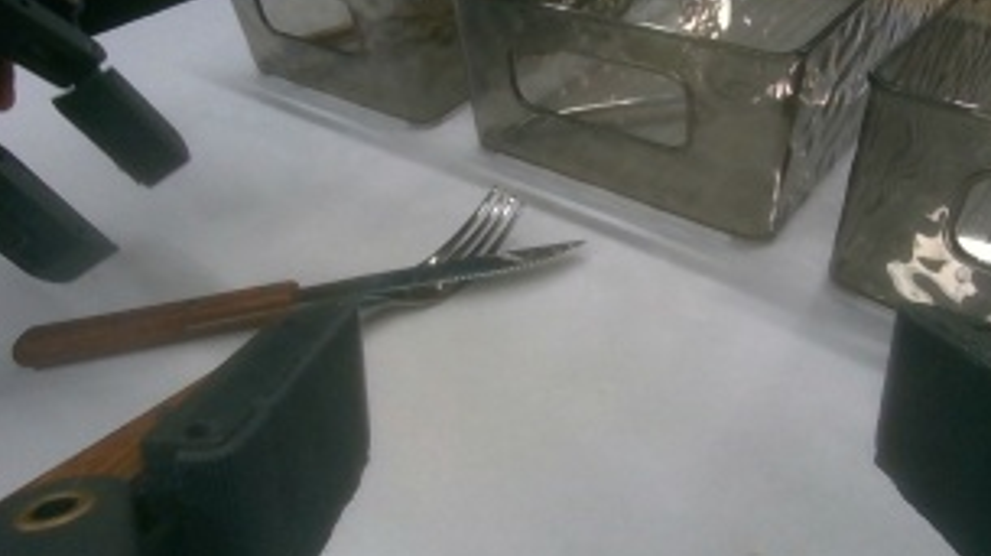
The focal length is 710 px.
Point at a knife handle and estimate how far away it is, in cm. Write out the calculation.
Pixel: (141, 330)
Edge pixels: (13, 351), (297, 300)
Size in pixels = √((297 - 13)² + (351 - 300)²) = 289 px
True size ≈ 9.8 cm
Distance = focal length · true size / size in pixels = 710 · 9.8 / 289 = 24.1 cm
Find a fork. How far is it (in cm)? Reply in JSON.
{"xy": [242, 310], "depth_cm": 25.1}
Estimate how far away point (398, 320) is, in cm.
25.5
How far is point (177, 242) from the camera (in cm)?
30.2
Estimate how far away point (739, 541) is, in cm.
18.4
